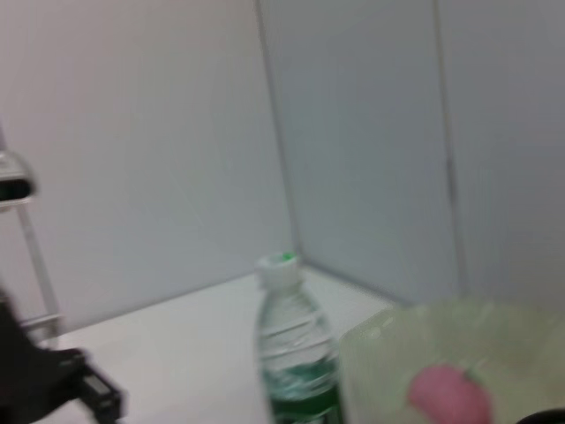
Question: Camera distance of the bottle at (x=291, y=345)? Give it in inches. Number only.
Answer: 14.7

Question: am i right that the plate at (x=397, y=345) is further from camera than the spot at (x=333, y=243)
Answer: no

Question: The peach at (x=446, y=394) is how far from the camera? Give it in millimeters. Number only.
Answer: 402

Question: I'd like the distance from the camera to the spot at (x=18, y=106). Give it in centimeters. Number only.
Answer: 71.6

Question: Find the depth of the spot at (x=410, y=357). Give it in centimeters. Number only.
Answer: 53.2

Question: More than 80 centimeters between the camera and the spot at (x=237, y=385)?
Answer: no

